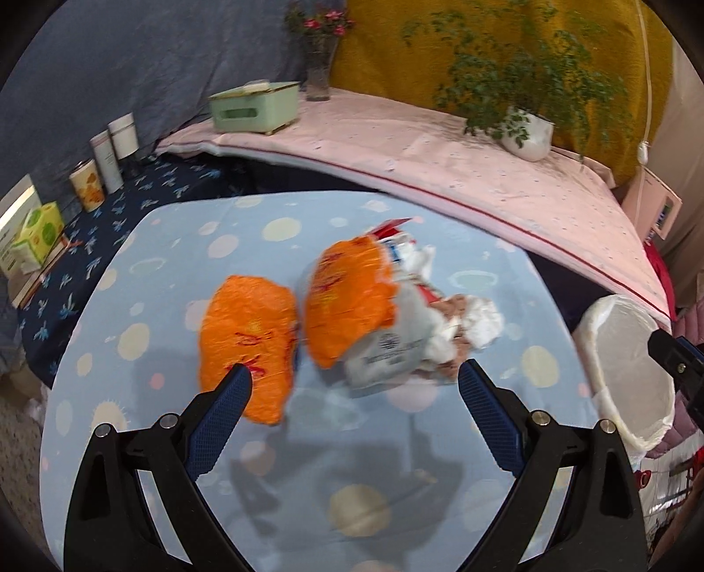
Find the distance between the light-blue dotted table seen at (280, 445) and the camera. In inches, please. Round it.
7 inches

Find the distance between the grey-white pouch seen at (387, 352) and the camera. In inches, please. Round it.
8 inches

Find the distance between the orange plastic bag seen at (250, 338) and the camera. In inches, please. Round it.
9 inches

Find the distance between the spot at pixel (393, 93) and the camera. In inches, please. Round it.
34 inches

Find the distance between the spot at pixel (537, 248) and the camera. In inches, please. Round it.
14 inches

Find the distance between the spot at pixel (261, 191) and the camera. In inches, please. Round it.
28 inches

